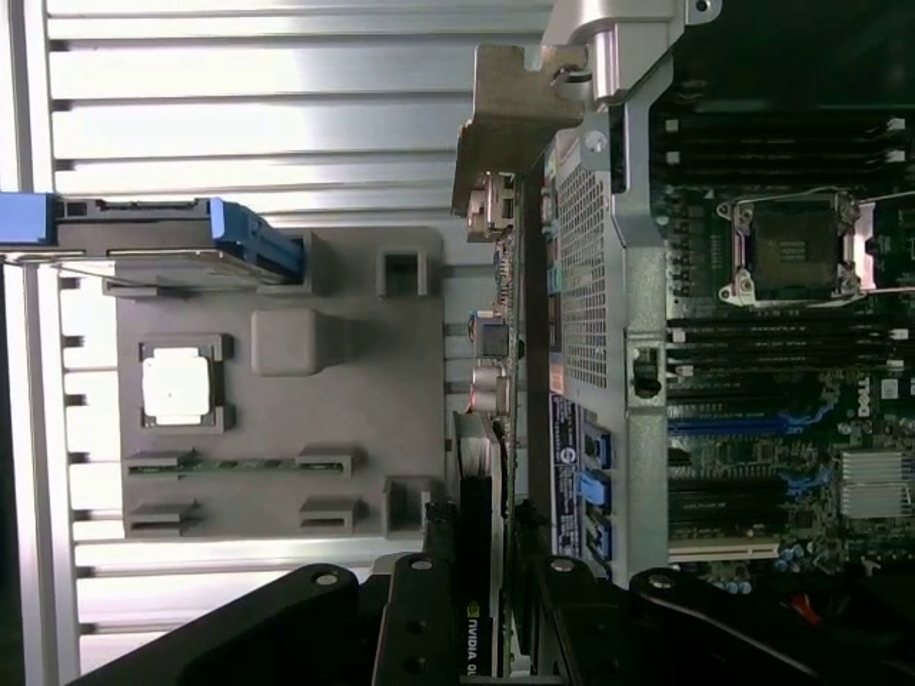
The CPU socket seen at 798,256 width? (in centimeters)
8.5 centimeters

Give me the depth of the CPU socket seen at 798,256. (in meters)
0.370 meters

